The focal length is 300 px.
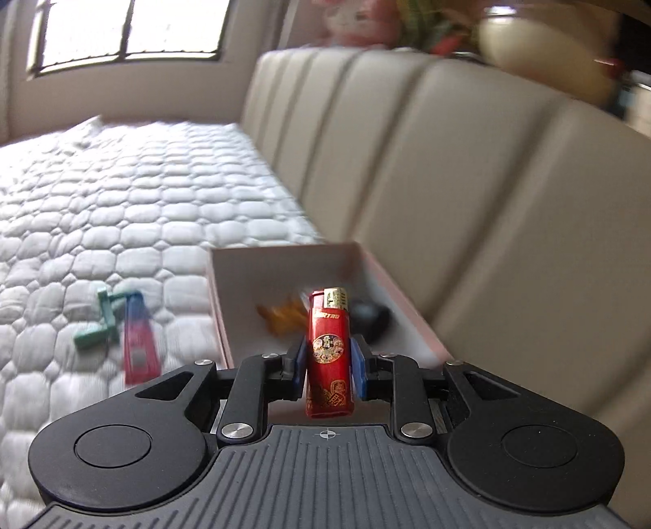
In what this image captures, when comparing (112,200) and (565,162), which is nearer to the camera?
(565,162)

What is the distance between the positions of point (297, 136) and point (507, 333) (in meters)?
0.553

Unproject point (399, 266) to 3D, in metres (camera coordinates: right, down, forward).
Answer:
(0.087, -0.003, 0.356)

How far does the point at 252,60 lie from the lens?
61.80 inches

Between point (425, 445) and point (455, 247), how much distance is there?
0.838 feet

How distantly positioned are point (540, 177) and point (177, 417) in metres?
0.280

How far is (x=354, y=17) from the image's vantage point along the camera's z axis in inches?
30.31

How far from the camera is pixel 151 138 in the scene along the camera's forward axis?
78.7cm

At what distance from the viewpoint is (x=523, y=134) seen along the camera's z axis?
209mm

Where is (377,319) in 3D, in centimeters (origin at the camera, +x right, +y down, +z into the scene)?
(5.5, 5.4, 32.0)

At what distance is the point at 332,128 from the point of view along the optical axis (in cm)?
48.3

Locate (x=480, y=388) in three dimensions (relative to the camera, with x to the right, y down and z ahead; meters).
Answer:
(0.047, 0.036, 0.079)

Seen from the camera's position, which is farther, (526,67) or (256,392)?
(526,67)

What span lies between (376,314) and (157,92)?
193.6 centimetres

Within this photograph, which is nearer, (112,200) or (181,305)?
(181,305)

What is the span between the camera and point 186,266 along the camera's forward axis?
0.379m

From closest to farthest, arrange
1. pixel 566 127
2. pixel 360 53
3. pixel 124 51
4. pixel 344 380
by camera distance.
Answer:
pixel 344 380
pixel 566 127
pixel 360 53
pixel 124 51

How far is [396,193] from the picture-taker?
0.356 meters

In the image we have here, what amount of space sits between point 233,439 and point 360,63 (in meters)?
0.528

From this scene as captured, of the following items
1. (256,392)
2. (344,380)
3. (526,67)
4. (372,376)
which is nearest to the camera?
(256,392)

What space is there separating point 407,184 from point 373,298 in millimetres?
145

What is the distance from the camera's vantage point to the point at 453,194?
0.924 feet

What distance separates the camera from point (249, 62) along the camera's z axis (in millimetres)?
1569
